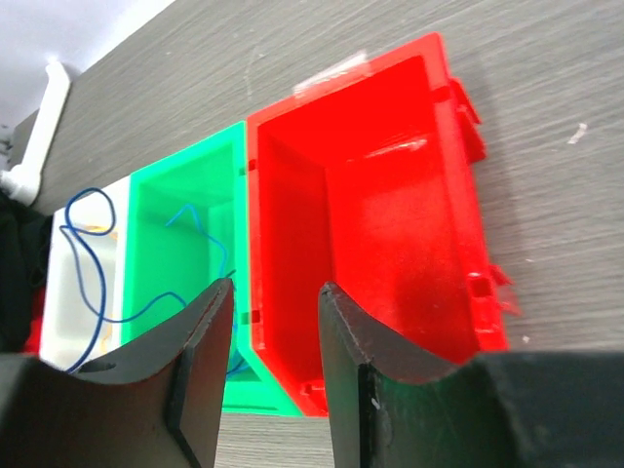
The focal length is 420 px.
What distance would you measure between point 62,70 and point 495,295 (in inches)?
26.18

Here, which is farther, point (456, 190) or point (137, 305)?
point (137, 305)

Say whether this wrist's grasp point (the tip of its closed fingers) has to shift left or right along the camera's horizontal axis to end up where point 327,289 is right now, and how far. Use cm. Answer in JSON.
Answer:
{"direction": "right", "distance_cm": 1.8}

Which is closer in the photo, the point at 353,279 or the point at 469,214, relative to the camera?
the point at 469,214

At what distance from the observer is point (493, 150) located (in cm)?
25.5

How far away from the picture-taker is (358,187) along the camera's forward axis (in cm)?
29.7

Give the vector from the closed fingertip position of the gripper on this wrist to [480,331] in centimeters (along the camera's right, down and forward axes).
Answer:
(7.8, 1.8, 1.7)

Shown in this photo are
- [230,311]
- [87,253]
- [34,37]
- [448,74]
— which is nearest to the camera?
[230,311]

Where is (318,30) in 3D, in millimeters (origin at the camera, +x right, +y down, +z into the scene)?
(5, -169, 352)

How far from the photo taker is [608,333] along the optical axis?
208 mm

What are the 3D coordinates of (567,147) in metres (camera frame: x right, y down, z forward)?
(0.136, -0.046, 0.234)

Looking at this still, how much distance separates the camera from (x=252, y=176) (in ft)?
0.812

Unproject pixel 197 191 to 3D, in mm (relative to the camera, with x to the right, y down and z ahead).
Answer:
(-93, -34, 337)

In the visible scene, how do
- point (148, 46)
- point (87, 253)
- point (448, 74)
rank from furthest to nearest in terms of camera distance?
point (148, 46) → point (87, 253) → point (448, 74)

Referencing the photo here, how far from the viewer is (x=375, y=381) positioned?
0.062 metres

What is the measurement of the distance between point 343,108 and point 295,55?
0.145m

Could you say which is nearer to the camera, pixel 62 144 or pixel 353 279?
pixel 353 279

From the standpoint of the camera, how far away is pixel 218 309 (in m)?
0.111

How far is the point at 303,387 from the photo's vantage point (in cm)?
23.3

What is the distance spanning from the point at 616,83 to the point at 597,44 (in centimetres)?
2.6

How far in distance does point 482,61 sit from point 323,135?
10.8cm

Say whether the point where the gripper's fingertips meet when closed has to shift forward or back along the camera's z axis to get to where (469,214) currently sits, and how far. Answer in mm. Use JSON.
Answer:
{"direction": "forward", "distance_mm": 28}

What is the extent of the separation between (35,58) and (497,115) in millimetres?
637

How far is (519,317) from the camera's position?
22.9 centimetres

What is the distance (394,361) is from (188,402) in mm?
38

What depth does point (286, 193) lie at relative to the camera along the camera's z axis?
0.867 feet

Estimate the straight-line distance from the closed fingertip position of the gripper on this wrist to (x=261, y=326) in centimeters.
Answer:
7.9
